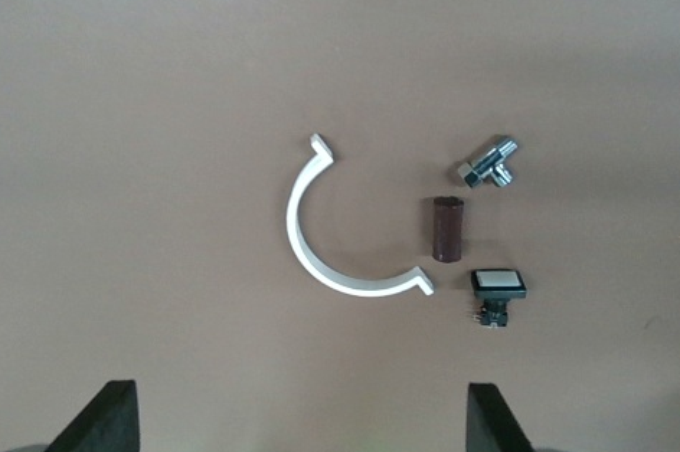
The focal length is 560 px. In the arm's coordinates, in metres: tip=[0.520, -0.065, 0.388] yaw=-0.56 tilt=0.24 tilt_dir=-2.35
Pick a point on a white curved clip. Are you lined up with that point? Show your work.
White curved clip: pixel (347, 284)
Where the gripper would land: (347, 137)
Gap right in the picture ≈ -0.001 m
Gap up in the picture ≈ -0.152 m
Picture right, in the arm's axes = (cos(yaw), sin(yaw)) = (cos(-0.56), sin(-0.56)) = (0.847, -0.531)
Picture up, in the arm's axes = (-sin(yaw), cos(yaw)) = (0.531, 0.847)
Move = gap right × picture right + gap up × picture up = -0.001 × (0.847, -0.531) + (-0.152) × (0.531, 0.847) = (-0.082, -0.128) m
Target = tip + move = (0.520, -0.065) + (-0.082, -0.128) = (0.438, -0.193) m
Length of the move = √((-0.082)² + (-0.128)²) = 0.152 m
Lined up (within 0.02 m)? 0.152 ≥ 0.02, so no
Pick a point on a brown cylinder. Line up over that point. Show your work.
Brown cylinder: pixel (445, 208)
Where the gripper would land: (347, 137)
Gap right in the picture ≈ 0.095 m
Gap up in the picture ≈ -0.065 m
Picture right, in the arm's axes = (cos(yaw), sin(yaw)) = (cos(-0.56), sin(-0.56)) = (0.847, -0.531)
Picture up, in the arm's axes = (-sin(yaw), cos(yaw)) = (0.531, 0.847)
Move = gap right × picture right + gap up × picture up = 0.095 × (0.847, -0.531) + (-0.065) × (0.531, 0.847) = (0.046, -0.106) m
Target = tip + move = (0.520, -0.065) + (0.046, -0.106) = (0.566, -0.171) m
Length of the move = √(0.046² + (-0.106)²) = 0.116 m
Lined up before moving (within 0.02 m)? 0.116 ≥ 0.02, so no
